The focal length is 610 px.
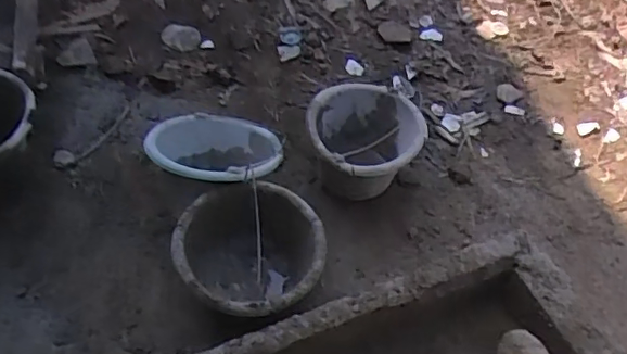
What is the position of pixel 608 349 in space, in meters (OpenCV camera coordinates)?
(0.490, 0.286, 1.020)

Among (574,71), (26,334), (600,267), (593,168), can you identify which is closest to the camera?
(26,334)

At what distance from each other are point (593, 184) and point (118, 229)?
104.1cm

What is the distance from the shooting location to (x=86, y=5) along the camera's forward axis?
1.68 meters

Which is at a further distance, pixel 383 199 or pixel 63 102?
pixel 63 102

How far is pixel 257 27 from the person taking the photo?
1.65 meters

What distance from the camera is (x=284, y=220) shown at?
117.6cm

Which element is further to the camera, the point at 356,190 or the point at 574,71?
the point at 574,71

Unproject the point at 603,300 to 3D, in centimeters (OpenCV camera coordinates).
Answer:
(56.3, 23.9, 118.9)

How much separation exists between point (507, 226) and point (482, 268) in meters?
0.27

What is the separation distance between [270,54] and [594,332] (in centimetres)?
100.3

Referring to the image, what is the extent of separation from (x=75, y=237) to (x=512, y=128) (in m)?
1.01

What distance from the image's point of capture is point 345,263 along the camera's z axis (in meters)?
1.21

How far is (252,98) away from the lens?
4.953 feet

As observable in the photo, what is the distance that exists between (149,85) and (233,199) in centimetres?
50.7

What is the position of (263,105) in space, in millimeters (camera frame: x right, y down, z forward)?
(-122, -173, 1489)

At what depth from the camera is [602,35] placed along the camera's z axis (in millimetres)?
1693

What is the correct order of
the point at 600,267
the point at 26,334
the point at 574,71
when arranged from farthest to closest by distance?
the point at 574,71
the point at 600,267
the point at 26,334

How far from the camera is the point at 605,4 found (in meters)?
1.78

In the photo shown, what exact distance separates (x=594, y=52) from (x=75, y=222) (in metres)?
1.37

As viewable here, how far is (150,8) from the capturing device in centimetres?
167.8

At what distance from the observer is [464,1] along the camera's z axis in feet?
5.74
